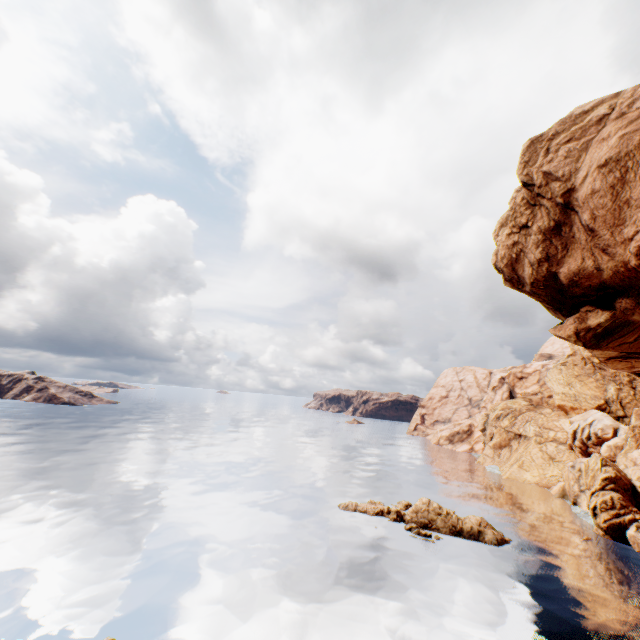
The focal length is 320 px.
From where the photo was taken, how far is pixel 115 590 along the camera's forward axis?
787 inches

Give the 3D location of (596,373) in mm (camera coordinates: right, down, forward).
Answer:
(51925, 10047, 60094)

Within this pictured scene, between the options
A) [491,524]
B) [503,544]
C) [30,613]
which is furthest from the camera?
[491,524]

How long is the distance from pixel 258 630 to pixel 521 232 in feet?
98.9

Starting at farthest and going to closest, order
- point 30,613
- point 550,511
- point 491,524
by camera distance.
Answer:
point 550,511
point 491,524
point 30,613

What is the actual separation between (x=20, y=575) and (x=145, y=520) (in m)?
10.1

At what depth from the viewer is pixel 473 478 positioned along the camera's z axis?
58.2 meters

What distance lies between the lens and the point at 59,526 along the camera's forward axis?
2739 cm

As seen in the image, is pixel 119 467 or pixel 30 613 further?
pixel 119 467

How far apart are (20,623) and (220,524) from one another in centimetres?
1542

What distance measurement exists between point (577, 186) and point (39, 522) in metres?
47.7

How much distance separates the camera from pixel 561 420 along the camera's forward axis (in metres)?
66.6

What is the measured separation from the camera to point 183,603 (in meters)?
19.4

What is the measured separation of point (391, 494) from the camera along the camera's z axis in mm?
44469

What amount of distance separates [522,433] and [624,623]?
54.2 m

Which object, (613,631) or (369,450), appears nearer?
(613,631)

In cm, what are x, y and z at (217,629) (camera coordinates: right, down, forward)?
(-563, 1700, 1758)

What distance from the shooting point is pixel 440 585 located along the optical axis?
23.6m

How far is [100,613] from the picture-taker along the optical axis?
18.0 metres

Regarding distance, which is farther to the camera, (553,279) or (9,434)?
(9,434)

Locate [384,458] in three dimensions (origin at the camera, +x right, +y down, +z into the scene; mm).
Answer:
(13971, 29999, 69312)

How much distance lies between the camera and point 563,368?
226 ft

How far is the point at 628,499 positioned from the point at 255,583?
42.0 meters
